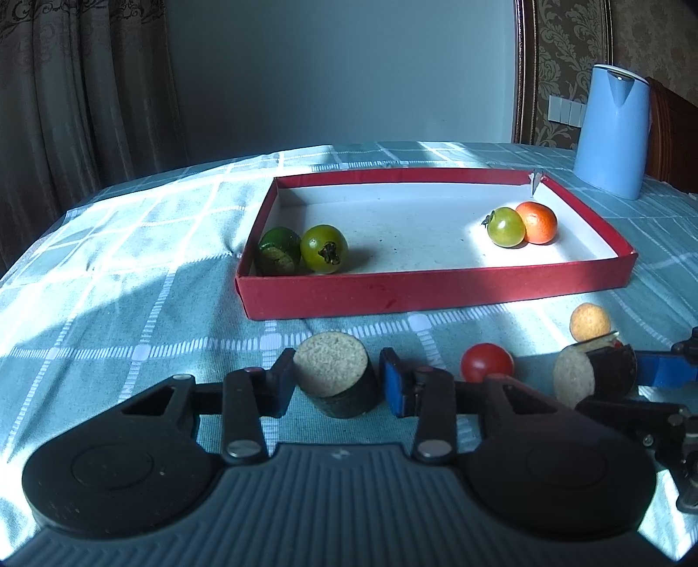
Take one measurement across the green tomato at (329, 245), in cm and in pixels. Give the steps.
Physical span ≈ 3.2 cm
Endpoints: (303, 259), (344, 238)
Span in pixels = √((344 - 303)² + (259 - 238)²) = 46 px
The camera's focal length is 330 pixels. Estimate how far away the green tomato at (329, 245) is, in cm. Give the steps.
Depth = focal length × physical span / span in pixels = 330 × 3.2 / 46 = 23.0 cm
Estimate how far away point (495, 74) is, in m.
0.852
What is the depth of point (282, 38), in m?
0.874
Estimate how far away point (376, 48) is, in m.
0.875
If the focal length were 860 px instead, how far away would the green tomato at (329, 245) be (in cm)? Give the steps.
Depth = focal length × physical span / span in pixels = 860 × 3.2 / 46 = 59.8 cm
